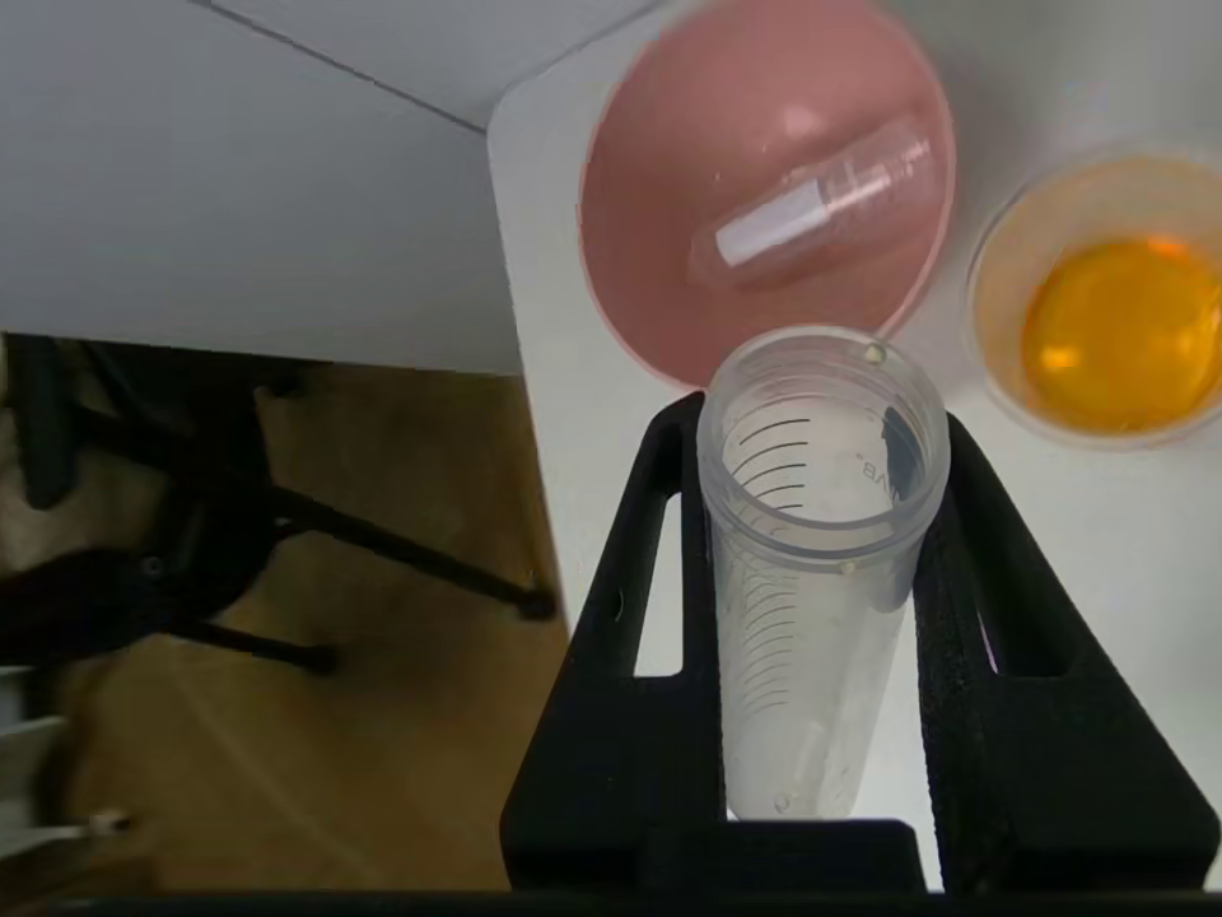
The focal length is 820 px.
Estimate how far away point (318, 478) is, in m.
1.700
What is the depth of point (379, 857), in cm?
160.3
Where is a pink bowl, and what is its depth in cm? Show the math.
Location: (772, 78)
Edge pixels: (579, 230), (951, 126)
Size in pixels = √((951 - 579)² + (230 - 126)²) = 386 px
Real size ≈ 14.7 cm
Depth = focal length · real size / size in pixels = 820 · 14.7 / 386 = 31.2 cm
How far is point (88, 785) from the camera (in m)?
2.119
